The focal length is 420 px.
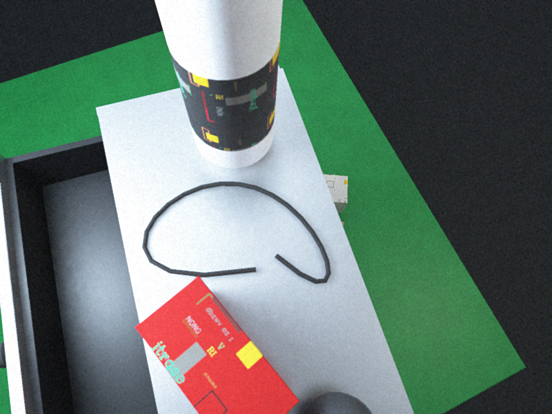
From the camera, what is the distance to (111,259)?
0.519 meters

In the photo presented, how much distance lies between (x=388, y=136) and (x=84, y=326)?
154.7 cm

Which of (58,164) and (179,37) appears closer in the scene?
(179,37)

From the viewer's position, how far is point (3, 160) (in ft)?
1.574

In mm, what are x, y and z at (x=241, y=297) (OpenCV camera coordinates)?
(-33, 88, 413)

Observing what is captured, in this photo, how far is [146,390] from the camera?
1.546 ft

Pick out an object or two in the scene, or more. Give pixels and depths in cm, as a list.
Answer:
- box (213, 356): 32.3 cm

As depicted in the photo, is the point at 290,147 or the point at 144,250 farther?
the point at 290,147

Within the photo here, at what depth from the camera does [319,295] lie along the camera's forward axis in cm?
41.7

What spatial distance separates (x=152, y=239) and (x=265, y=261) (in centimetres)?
11.7

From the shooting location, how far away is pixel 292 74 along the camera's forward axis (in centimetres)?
112.4

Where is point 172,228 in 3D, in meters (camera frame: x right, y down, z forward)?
(-0.106, 0.022, 0.434)

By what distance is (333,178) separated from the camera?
0.951 metres

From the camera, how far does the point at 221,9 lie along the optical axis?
250 mm

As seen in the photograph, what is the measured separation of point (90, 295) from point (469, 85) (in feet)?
6.212

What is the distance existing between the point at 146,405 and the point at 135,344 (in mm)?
67

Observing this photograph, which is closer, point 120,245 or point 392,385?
point 392,385

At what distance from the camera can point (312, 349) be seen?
399 mm
